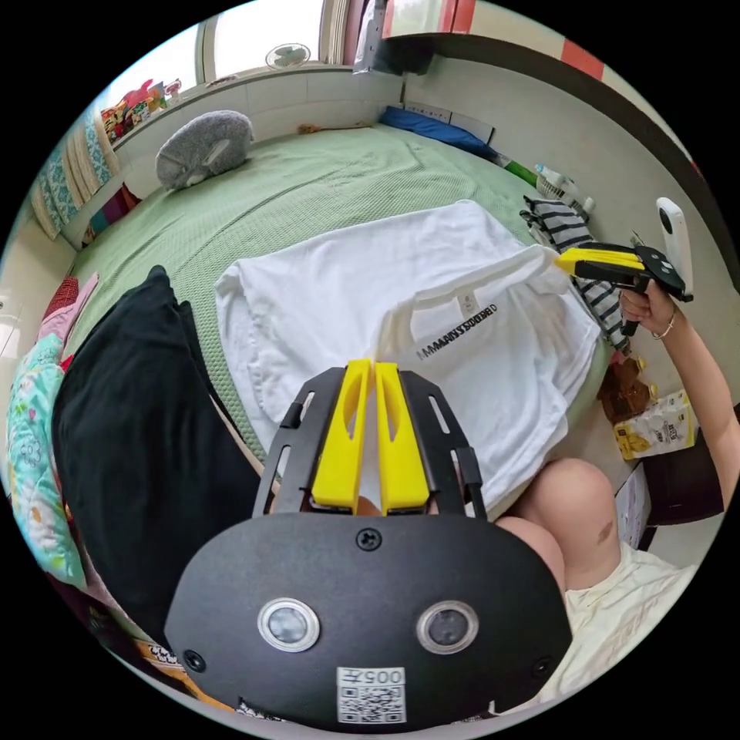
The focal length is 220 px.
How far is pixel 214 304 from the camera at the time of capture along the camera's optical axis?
0.258 m

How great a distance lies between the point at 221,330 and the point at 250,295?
6.2 cm

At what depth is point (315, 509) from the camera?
0.062 meters

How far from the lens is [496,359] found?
261 mm

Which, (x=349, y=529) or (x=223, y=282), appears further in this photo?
(x=223, y=282)

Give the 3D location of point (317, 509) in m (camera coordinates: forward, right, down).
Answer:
(0.062, -0.018, 0.044)

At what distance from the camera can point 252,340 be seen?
0.808 feet

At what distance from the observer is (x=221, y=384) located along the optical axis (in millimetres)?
225

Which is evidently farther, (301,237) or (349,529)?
(301,237)

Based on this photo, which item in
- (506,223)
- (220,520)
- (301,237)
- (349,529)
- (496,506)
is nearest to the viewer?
(349,529)

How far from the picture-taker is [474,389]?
248 millimetres

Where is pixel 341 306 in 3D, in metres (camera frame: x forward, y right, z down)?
(0.285, -0.041, -0.095)

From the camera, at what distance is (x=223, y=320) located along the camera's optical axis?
9.88 inches

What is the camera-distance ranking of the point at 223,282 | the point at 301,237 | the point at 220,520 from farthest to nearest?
1. the point at 301,237
2. the point at 223,282
3. the point at 220,520

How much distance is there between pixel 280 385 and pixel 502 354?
0.287 meters

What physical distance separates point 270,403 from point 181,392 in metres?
0.096

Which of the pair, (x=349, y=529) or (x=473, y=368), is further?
(x=473, y=368)

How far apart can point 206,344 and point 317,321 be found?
0.517 feet

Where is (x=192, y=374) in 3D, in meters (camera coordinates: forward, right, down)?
(0.166, -0.174, -0.001)

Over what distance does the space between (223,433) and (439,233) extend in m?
0.461

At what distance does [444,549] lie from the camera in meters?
0.043

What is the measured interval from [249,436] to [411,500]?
211 mm

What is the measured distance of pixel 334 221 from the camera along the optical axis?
332 millimetres
